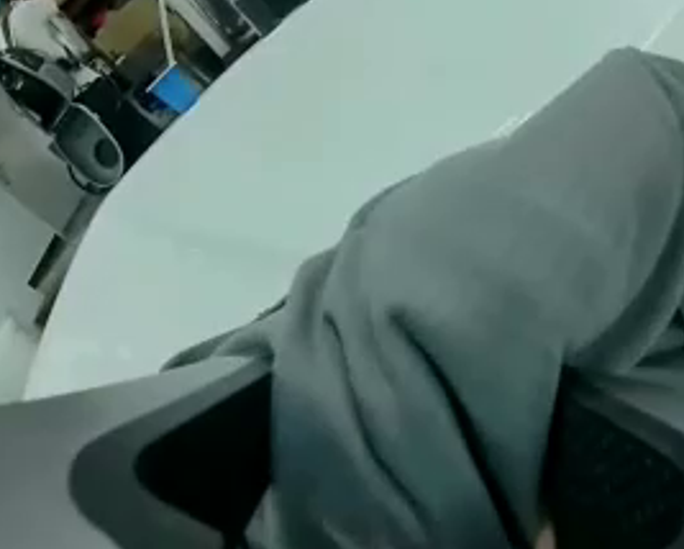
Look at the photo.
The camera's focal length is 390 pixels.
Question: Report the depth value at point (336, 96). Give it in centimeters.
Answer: 63.1

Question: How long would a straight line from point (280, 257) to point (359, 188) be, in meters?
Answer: 0.196

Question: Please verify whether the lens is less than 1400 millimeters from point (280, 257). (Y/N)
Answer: Y.

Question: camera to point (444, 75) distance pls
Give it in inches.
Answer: 25.2

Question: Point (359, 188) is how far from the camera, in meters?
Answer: 0.711

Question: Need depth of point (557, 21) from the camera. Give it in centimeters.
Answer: 61.1

